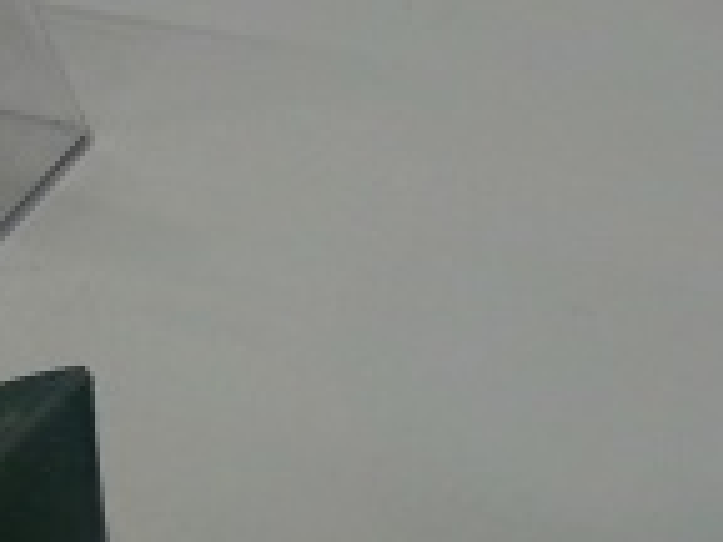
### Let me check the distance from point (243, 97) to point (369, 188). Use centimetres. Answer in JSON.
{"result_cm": 5.3}

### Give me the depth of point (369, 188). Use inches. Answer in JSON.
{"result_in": 10.1}

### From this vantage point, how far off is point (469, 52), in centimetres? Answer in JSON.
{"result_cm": 28.7}

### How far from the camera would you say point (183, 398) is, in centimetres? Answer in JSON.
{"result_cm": 22.2}

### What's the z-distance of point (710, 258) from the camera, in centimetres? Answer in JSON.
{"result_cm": 22.1}

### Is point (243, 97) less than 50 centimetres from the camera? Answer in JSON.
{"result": true}

